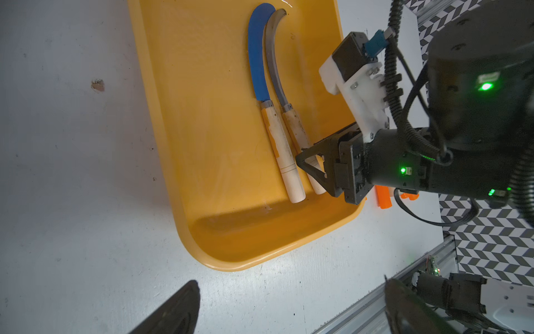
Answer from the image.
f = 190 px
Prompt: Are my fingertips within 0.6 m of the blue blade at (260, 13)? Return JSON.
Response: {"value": true}

